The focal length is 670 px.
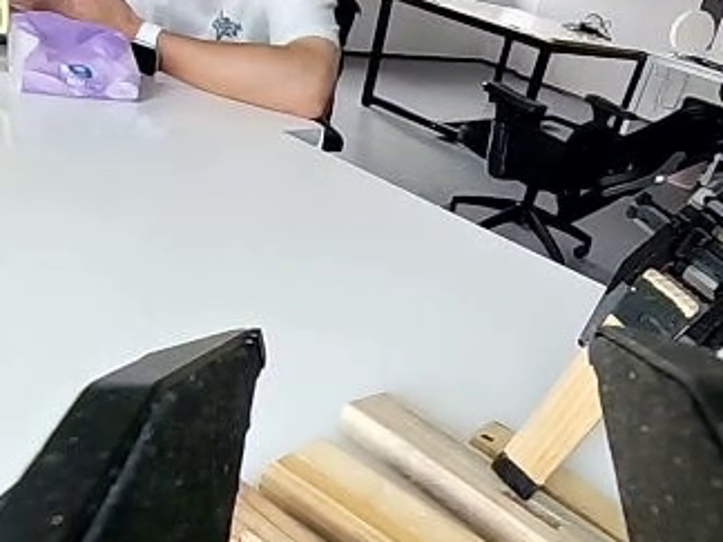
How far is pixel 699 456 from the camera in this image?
0.064 meters

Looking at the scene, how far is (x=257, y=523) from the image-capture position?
26.7 cm

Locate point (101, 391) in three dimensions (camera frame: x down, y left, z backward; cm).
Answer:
(1.3, 2.7, -7.2)

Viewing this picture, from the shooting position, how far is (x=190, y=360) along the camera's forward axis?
0.083 metres

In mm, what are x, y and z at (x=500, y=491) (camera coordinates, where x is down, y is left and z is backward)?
(104, -66, -311)

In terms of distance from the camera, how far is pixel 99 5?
90.4cm

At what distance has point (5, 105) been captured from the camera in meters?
0.738

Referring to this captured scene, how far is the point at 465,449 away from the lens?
13.31 inches

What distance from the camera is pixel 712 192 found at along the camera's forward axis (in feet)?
0.895

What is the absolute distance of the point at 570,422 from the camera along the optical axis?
29.6 cm

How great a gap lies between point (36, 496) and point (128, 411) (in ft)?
0.037

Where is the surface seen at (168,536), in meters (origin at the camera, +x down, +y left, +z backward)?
(0.027, 0.019, -0.069)

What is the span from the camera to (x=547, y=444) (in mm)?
301
